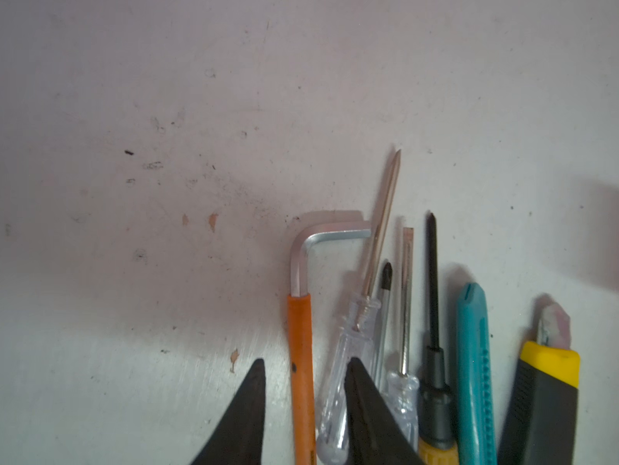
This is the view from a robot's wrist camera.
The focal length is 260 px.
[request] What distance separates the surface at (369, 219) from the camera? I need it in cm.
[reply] roughly 13.6cm
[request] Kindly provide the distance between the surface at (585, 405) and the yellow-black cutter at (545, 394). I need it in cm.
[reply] roughly 5.1cm
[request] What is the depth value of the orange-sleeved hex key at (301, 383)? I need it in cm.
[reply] roughly 12.5cm
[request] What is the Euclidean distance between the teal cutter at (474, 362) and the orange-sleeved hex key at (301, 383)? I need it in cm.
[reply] roughly 8.6cm
